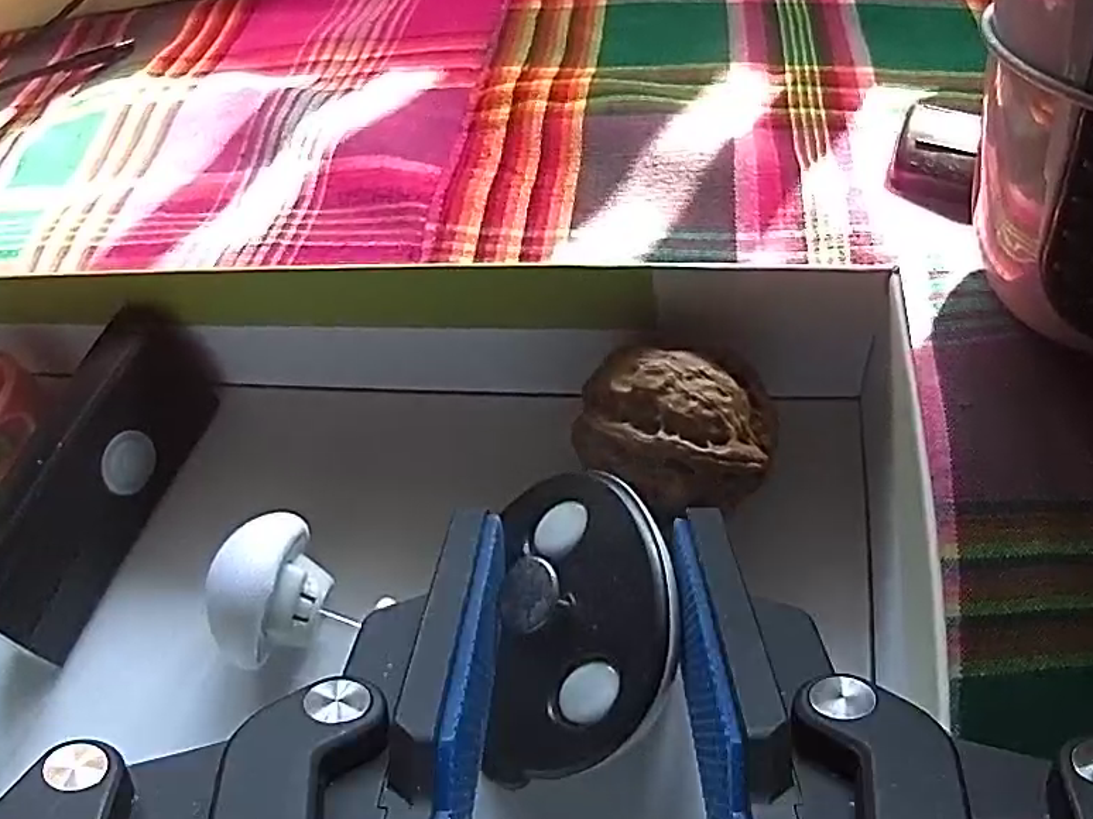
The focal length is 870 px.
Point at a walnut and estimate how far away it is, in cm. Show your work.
Pixel: (681, 424)
Opposite edges: (579, 412), (773, 456)
Apparent span = √((773 − 579)² + (456 − 412)²) = 199 px
True span ≈ 3.0 cm
Distance from the camera = focal length × true span / apparent span = 870 × 3.0 / 199 = 13.1 cm
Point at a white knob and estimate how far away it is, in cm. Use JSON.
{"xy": [266, 589], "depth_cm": 11.9}
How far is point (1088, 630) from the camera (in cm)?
11.9
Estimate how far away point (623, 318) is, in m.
0.140
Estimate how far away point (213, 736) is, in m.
0.127
